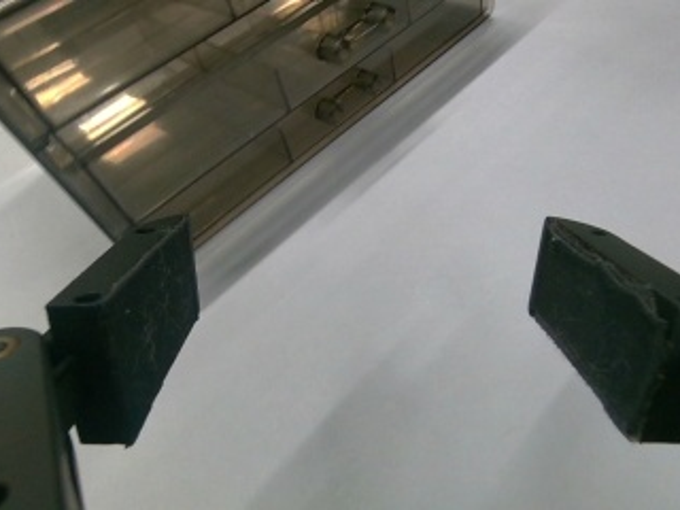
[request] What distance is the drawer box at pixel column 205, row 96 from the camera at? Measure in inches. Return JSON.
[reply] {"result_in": 6.7}
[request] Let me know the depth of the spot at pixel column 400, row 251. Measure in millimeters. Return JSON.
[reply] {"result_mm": 178}
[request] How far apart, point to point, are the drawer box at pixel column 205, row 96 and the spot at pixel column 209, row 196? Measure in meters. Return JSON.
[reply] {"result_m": 0.041}
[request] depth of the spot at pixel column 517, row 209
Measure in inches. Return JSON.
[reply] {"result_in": 7.1}
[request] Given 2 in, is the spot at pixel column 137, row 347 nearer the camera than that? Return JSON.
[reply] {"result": false}
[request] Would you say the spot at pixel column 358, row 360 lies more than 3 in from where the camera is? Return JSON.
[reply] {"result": true}
